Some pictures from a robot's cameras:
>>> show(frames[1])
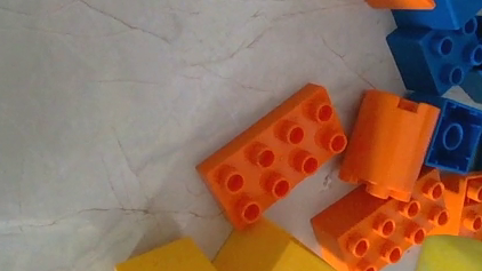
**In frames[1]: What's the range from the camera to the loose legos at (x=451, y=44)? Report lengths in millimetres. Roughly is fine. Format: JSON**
{"answer_mm": 194}

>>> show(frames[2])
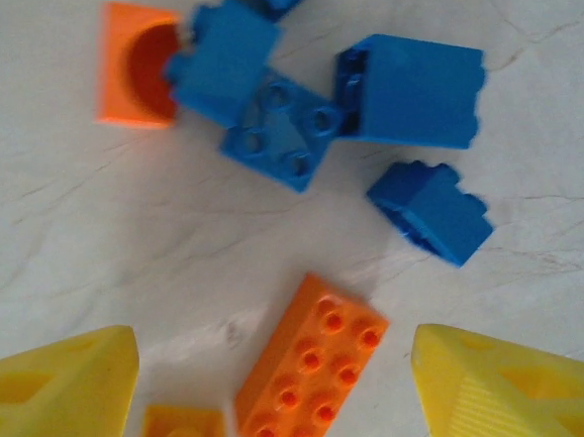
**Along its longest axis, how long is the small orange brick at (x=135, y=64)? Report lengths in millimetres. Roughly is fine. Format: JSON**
{"answer_mm": 32}

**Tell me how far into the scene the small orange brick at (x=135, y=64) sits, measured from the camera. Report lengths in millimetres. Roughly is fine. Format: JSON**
{"answer_mm": 109}

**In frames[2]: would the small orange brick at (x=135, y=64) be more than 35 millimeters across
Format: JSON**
{"answer": false}

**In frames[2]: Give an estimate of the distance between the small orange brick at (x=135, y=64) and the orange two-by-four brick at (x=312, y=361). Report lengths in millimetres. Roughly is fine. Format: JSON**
{"answer_mm": 114}

